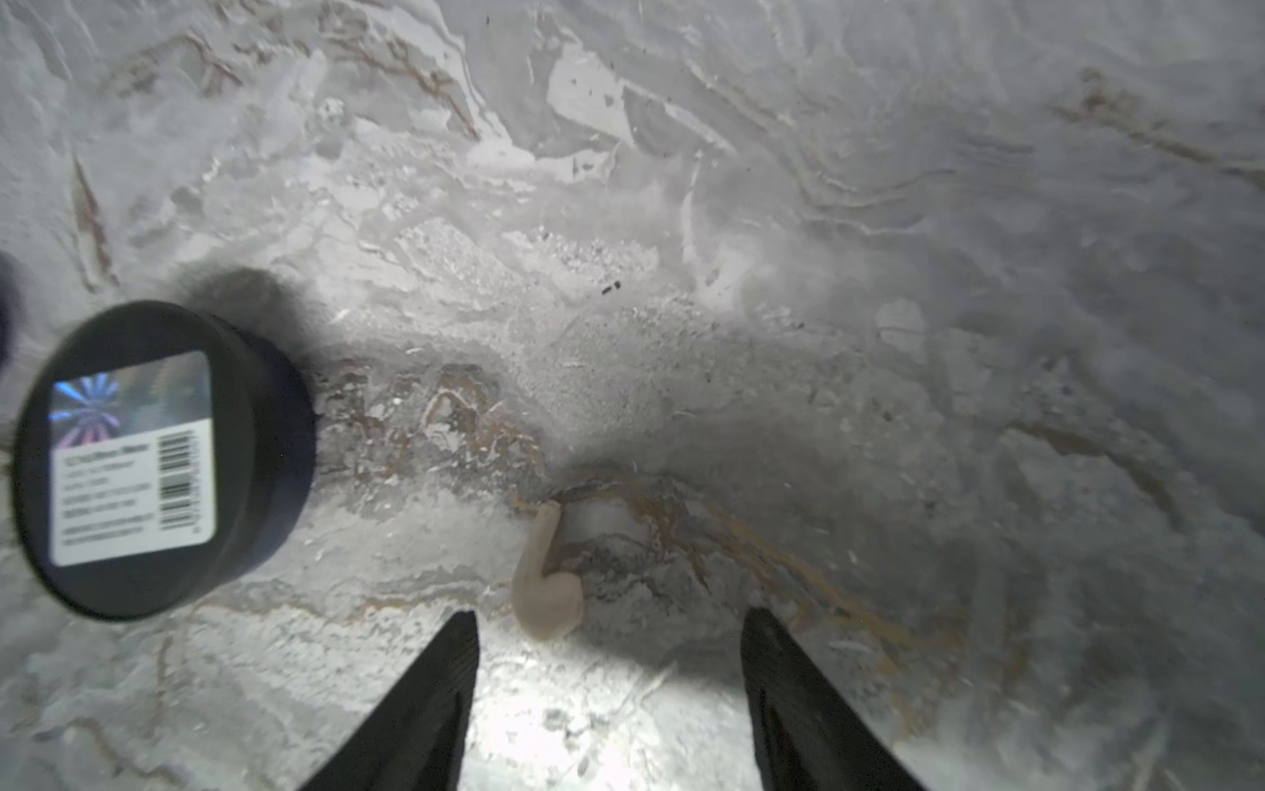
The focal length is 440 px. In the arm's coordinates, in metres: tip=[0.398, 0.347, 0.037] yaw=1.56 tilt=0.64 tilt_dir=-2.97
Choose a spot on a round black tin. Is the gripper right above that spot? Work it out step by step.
Round black tin: at (257, 405)
Spot straight below the gripper: (627, 604)
Gap right in the image ≈ -0.099 m
Gap up in the image ≈ 0.049 m
Image right, in the arm's axes = (cos(yaw), sin(yaw)) = (cos(1.56), sin(1.56)) = (0.011, 1.000)
Image up, in the arm's axes = (-sin(yaw), cos(yaw)) = (-1.000, 0.011)
Move = gap right × image right + gap up × image up = -0.099 × (0.011, 1.000) + 0.049 × (-1.000, 0.011) = (-0.050, -0.098) m
New position = tip + move = (0.398, 0.347) + (-0.050, -0.098) = (0.348, 0.249) m
Distance to move = √((-0.050)² + (-0.098)²) = 0.110 m
Lined up (within 0.02 m)? 0.110 ≥ 0.02, so no
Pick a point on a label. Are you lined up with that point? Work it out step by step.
Label: at (129, 418)
Spot straight below the gripper: (627, 604)
Gap right in the image ≈ -0.136 m
Gap up in the image ≈ 0.046 m
Image right, in the arm's axes = (cos(yaw), sin(yaw)) = (cos(1.56), sin(1.56)) = (0.011, 1.000)
Image up, in the arm's axes = (-sin(yaw), cos(yaw)) = (-1.000, 0.011)
Move = gap right × image right + gap up × image up = -0.136 × (0.011, 1.000) + 0.046 × (-1.000, 0.011) = (-0.047, -0.135) m
New position = tip + move = (0.398, 0.347) + (-0.047, -0.135) = (0.351, 0.212) m
Distance to move = √((-0.047)² + (-0.135)²) = 0.143 m
Lined up (within 0.02 m)? 0.143 ≥ 0.02, so no
